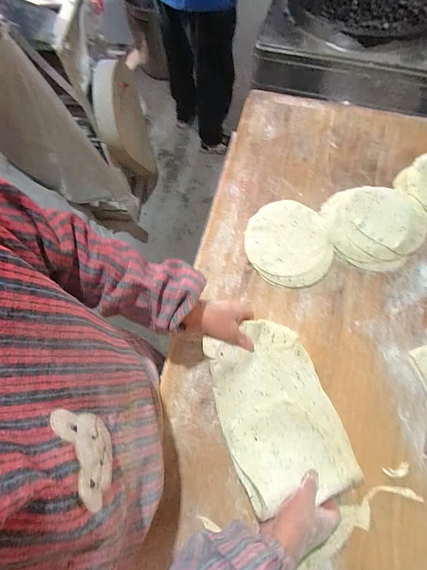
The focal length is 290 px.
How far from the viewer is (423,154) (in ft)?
2.05

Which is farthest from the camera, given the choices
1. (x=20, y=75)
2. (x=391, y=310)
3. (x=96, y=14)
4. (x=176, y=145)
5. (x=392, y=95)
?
(x=176, y=145)

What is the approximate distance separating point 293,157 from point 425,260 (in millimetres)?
337

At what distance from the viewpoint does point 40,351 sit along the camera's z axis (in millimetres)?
218

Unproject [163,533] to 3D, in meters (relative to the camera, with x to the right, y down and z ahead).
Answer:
(-0.069, 0.347, 0.396)

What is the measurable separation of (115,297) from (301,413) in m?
0.32

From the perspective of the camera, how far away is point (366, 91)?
1.06m

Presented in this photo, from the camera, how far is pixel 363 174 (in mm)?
623

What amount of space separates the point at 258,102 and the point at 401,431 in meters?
0.73

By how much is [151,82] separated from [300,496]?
2692 millimetres

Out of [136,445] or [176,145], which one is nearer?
[136,445]

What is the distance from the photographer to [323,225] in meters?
0.56

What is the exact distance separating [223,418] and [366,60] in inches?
46.14

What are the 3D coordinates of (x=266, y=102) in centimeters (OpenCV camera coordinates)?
(12.5, -42.6, 70.8)

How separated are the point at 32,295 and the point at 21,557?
152 millimetres

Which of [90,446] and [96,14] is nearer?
[90,446]

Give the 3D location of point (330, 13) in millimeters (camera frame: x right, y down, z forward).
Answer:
(369, -845, 951)

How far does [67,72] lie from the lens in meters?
1.02

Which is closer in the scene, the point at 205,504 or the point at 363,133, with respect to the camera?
the point at 205,504

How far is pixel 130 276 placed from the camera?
0.36 metres

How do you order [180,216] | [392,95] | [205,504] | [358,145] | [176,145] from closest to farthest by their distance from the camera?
[205,504], [358,145], [392,95], [180,216], [176,145]

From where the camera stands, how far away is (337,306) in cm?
52.0

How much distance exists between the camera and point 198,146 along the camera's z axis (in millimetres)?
1823
